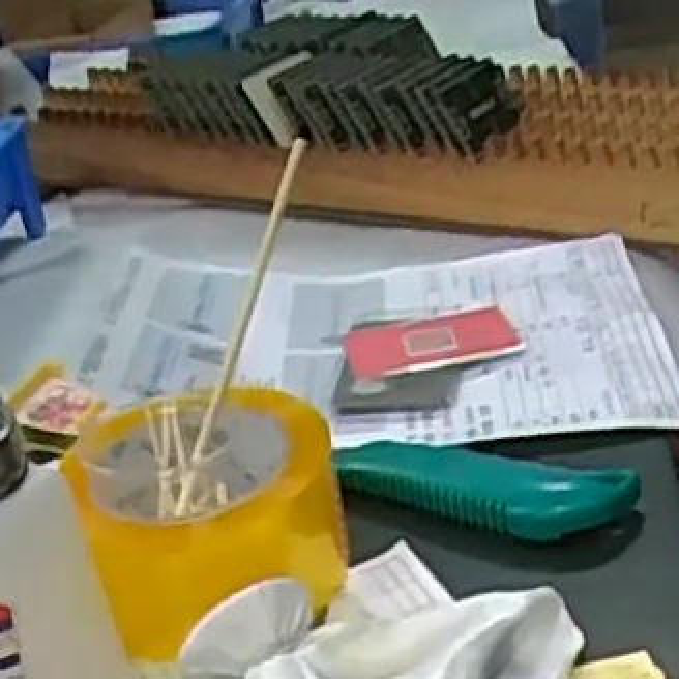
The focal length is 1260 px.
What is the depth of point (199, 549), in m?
0.46
